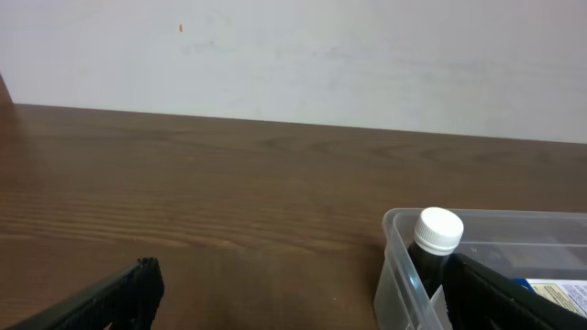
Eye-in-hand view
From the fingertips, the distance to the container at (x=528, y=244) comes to 27.9 centimeters.
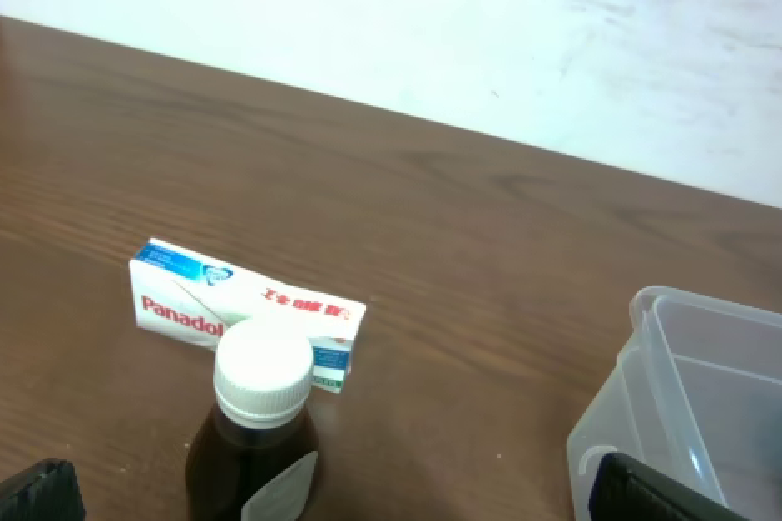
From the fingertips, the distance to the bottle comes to 8.0 centimeters.
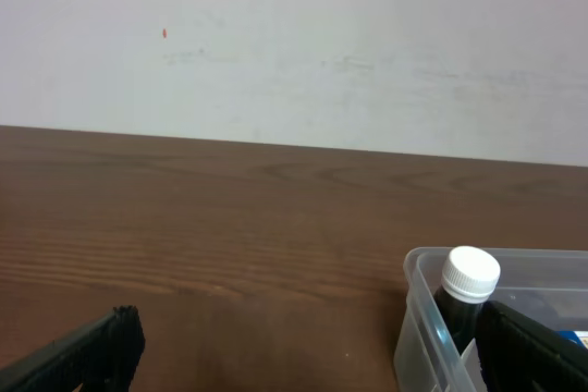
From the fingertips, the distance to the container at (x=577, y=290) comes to 27.9 centimeters.
